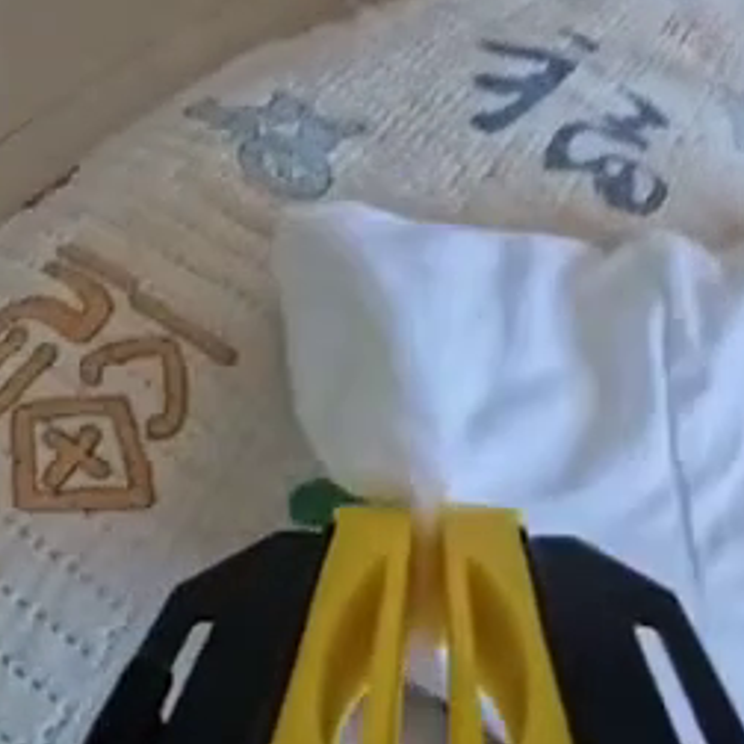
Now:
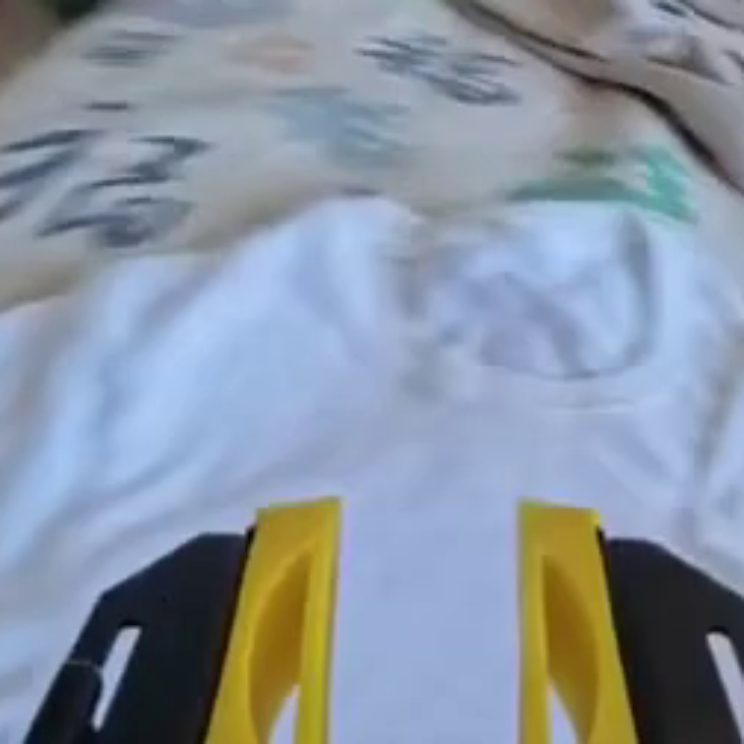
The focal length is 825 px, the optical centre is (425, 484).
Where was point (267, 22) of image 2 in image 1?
[682, 0]
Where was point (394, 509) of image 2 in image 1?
out of view
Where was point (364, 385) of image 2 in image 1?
out of view
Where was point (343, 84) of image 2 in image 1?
out of view
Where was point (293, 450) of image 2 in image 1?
out of view
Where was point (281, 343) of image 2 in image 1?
out of view
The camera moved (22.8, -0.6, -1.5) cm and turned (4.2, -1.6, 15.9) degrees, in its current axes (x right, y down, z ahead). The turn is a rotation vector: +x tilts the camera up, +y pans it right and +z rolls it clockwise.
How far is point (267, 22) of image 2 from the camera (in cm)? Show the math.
Same point in image 1: (682, 0)
Lens distortion: too large to triangulate
Depth by eye ≈ 56.7 cm
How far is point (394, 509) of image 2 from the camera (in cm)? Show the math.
Same point in image 1: out of view, so can't triangulate
Depth by eye ≈ 34.9 cm
